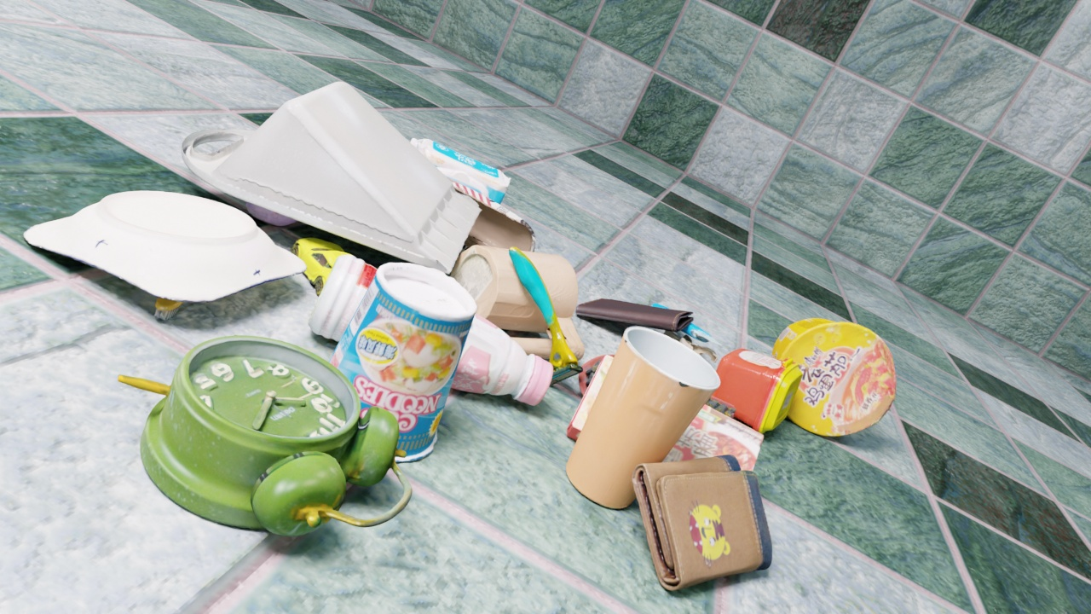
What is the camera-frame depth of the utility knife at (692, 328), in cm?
97.7
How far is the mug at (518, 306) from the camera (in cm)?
77.5
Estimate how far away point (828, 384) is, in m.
0.906
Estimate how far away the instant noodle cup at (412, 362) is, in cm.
53.5
